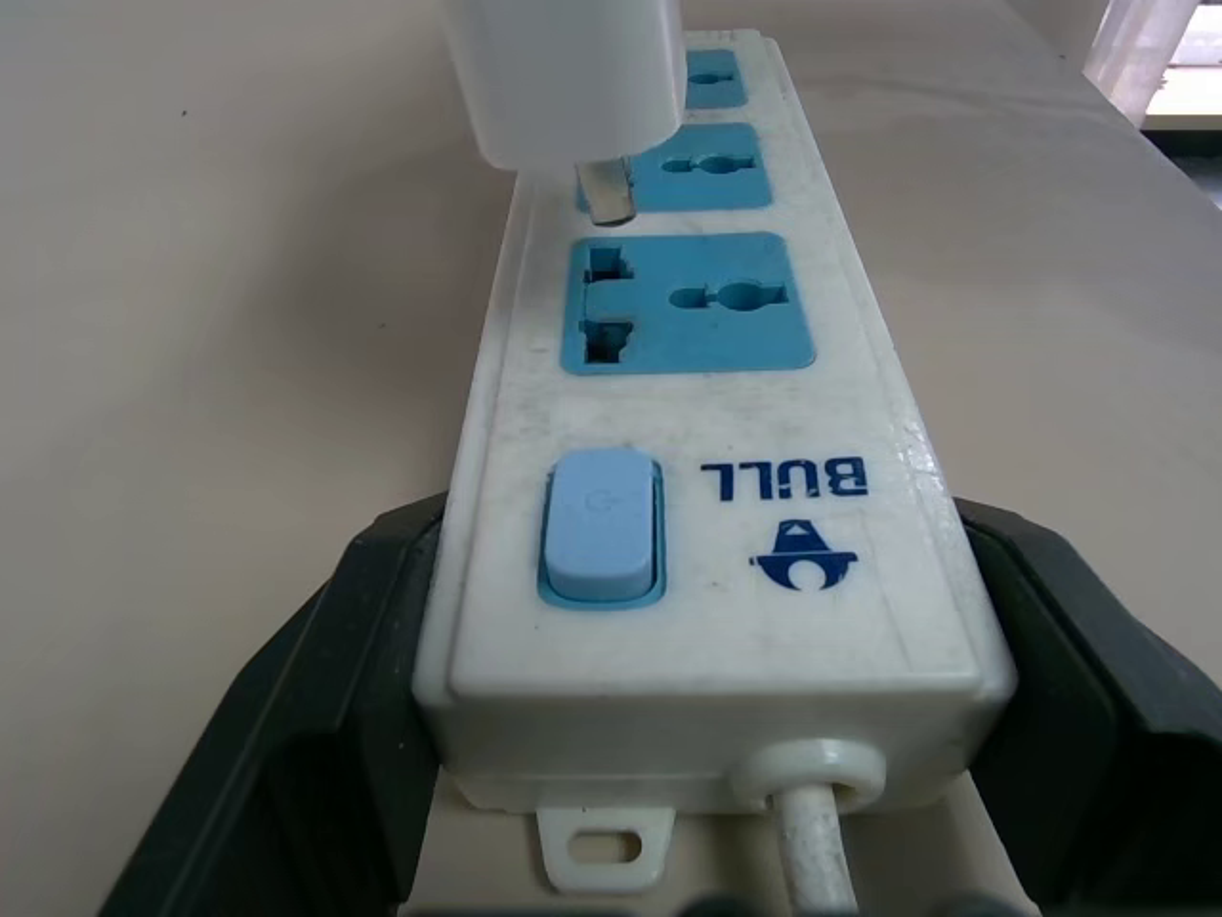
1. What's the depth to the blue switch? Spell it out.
Seventy-six millimetres.
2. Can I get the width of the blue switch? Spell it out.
Twelve millimetres.
